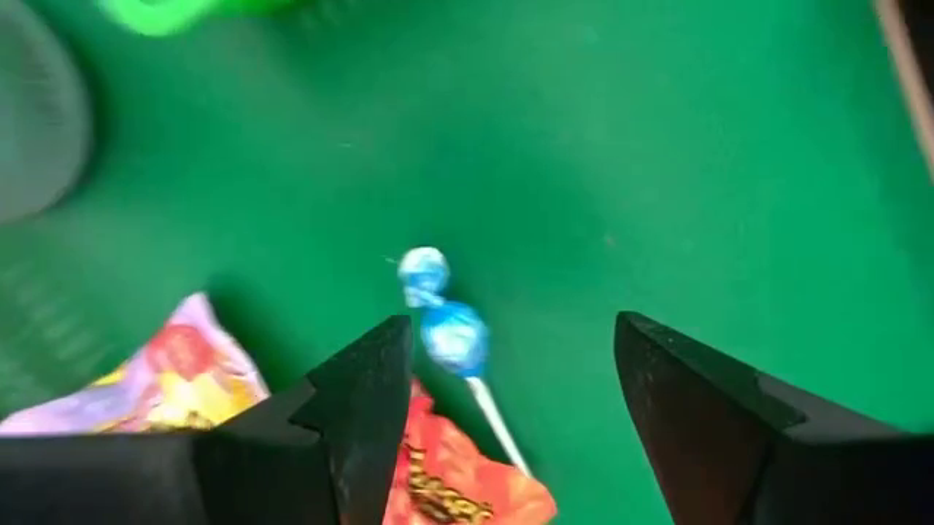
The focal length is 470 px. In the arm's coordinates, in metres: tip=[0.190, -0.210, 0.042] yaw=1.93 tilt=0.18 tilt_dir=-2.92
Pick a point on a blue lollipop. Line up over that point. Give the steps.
Blue lollipop: at (450, 339)
Going straight down, the gripper lands at: (494, 290)
Offset right in the picture ≈ -0.015 m
Offset up in the picture ≈ -0.011 m
Picture right, in the arm's axes = (cos(yaw), sin(yaw)) = (cos(1.93), sin(1.93)) = (-0.352, 0.936)
Picture up, in the arm's axes = (-sin(yaw), cos(yaw)) = (-0.936, -0.352)
Move = offset right × picture right + offset up × picture up = -0.015 × (-0.352, 0.936) + (-0.011) × (-0.936, -0.352) = (0.016, -0.010) m
Target = tip + move = (0.190, -0.210) + (0.016, -0.010) = (0.206, -0.220) m
Distance to move = √(0.016² + (-0.010)²) = 0.019 m
Lined up to begin with (within 0.02 m)? 0.019 < 0.02, so yes
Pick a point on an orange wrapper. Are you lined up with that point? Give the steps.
Orange wrapper: at (453, 474)
Going straight down, the gripper lands at: (494, 290)
Offset right in the picture ≈ -0.014 m
Offset up in the picture ≈ -0.057 m
Picture right, in the arm's axes = (cos(yaw), sin(yaw)) = (cos(1.93), sin(1.93)) = (-0.352, 0.936)
Picture up, in the arm's axes = (-sin(yaw), cos(yaw)) = (-0.936, -0.352)
Move = offset right × picture right + offset up × picture up = -0.014 × (-0.352, 0.936) + (-0.057) × (-0.936, -0.352) = (0.058, 0.007) m
Target = tip + move = (0.190, -0.210) + (0.058, 0.007) = (0.248, -0.203) m
Distance to move = √(0.058² + 0.007²) = 0.058 m
Lined up (within 0.02 m)? 0.058 ≥ 0.02, so no
